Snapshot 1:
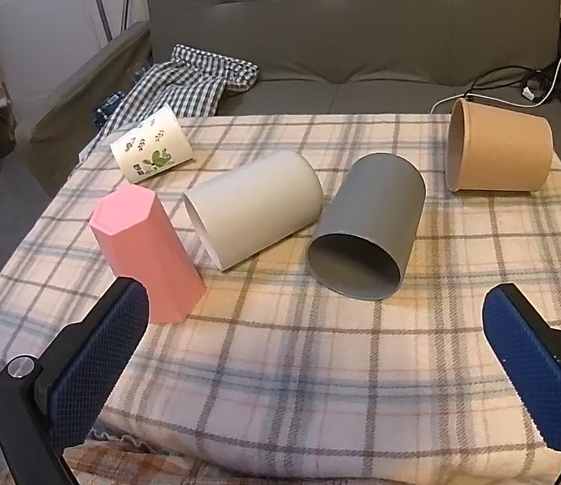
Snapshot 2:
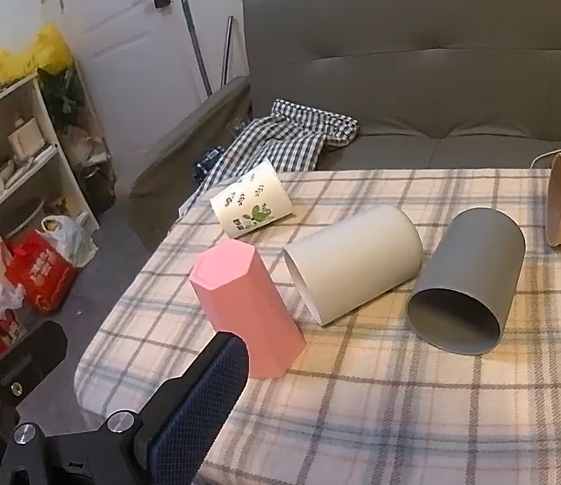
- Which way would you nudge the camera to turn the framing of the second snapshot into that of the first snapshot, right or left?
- Right
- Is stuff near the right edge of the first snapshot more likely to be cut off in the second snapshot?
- Yes
